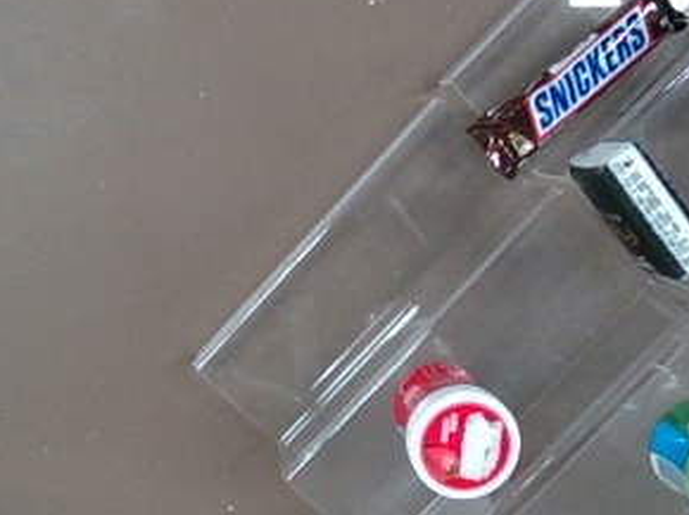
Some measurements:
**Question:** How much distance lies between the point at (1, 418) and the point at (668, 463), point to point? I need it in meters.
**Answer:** Approximately 0.40 meters.

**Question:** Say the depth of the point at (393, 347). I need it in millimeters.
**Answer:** I'd estimate 583 millimeters.

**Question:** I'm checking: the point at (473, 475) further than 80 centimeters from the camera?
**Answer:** No

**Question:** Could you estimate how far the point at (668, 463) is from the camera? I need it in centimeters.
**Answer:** Looks like 45 centimeters.

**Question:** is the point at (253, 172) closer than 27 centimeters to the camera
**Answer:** No

